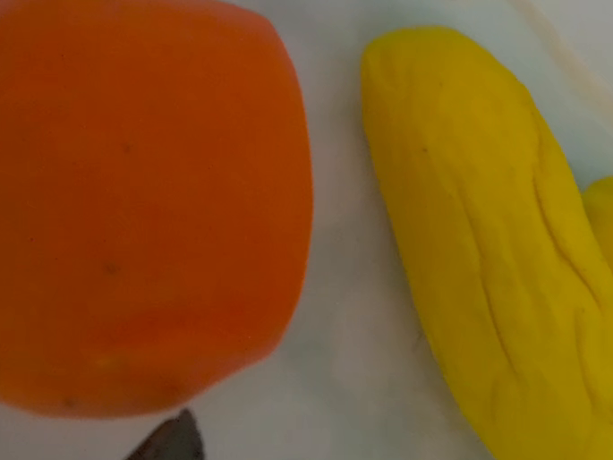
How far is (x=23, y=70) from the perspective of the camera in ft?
0.317

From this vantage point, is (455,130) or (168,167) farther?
(455,130)

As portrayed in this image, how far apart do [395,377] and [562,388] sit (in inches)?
1.80

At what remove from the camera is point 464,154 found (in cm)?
14.0

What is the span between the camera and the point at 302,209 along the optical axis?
114mm

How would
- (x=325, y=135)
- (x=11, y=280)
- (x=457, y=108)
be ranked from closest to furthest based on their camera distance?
1. (x=11, y=280)
2. (x=457, y=108)
3. (x=325, y=135)

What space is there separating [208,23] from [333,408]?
0.320 ft

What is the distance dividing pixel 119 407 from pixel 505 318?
0.083 meters

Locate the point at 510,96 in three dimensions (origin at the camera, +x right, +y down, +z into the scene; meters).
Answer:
(0.052, -0.032, 0.144)

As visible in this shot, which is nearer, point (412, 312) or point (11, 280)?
point (11, 280)

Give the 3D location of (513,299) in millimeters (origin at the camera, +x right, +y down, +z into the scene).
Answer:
(50, 15, 141)

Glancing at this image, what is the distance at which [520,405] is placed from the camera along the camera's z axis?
0.144 meters

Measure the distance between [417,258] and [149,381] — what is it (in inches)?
2.85

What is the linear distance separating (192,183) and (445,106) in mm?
68

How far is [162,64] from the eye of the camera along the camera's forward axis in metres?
0.101

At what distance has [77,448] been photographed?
5.81 inches

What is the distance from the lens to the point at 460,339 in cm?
14.9

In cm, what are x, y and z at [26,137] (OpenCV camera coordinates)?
(-3.8, -1.3, 9.5)

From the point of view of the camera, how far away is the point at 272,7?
165mm

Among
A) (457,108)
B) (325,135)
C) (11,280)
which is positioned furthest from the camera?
(325,135)

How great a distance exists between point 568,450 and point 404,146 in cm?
7.8

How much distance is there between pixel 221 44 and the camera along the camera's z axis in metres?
0.108

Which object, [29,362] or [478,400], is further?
[478,400]
